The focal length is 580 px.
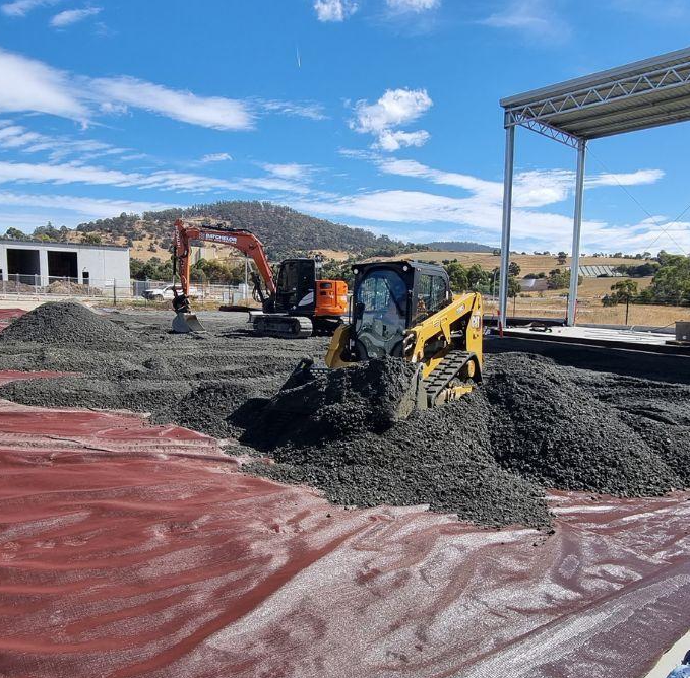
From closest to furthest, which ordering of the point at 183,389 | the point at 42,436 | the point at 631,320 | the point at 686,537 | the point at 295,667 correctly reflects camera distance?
the point at 295,667 → the point at 686,537 → the point at 42,436 → the point at 183,389 → the point at 631,320

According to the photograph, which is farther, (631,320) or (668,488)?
(631,320)

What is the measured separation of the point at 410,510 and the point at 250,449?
2407 millimetres

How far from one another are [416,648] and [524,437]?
3833mm

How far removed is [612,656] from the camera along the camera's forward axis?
2957 mm

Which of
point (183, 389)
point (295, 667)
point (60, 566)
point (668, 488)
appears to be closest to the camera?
point (295, 667)

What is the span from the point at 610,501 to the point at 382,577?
9.11 ft

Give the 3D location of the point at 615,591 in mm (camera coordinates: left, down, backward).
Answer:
(-1803, 1685, -3729)

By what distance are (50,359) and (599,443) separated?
10356 millimetres

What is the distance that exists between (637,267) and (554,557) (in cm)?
7674

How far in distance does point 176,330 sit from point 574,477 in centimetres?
1557

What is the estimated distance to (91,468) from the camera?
5.87 meters

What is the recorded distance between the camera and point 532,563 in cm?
410

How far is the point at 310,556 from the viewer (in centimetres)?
404

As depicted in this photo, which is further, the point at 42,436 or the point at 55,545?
the point at 42,436

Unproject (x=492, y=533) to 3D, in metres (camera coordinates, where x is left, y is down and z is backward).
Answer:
(-1.19, 1.58, -4.61)

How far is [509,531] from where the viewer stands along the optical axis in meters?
4.65

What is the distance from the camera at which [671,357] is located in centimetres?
1450

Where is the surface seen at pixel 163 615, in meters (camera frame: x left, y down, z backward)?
(1.03, 1.57, -3.28)

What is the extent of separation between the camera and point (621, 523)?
4.93 m

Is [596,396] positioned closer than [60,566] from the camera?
No

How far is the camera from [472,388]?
322 inches

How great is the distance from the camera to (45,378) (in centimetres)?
1033
